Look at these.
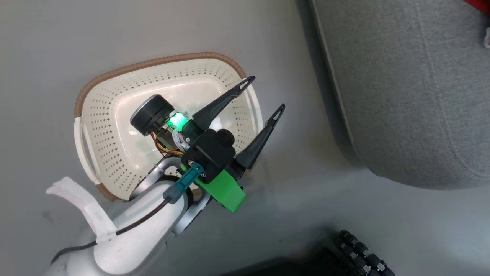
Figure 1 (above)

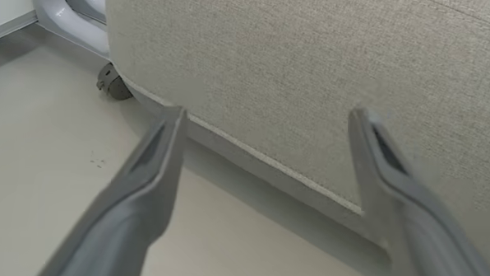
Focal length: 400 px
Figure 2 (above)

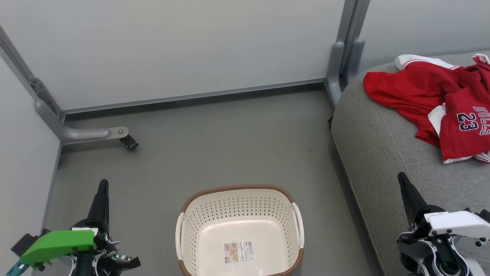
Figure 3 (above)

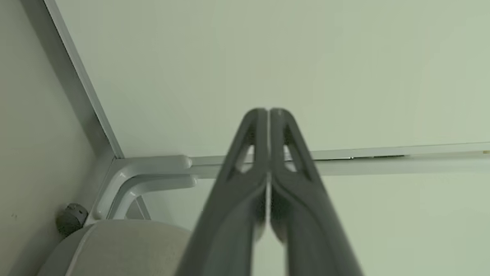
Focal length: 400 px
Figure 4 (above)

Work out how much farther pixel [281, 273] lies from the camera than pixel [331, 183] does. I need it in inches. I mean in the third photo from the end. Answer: 2.7 inches.
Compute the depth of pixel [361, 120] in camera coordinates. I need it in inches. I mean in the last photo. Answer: Maybe 32.9 inches.
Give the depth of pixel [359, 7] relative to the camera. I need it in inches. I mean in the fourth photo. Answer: Depth: 26.3 inches.
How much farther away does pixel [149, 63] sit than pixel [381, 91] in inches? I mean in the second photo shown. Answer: Just about 5.0 inches.
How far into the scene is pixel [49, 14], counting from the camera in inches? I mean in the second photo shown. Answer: Around 24.0 inches.
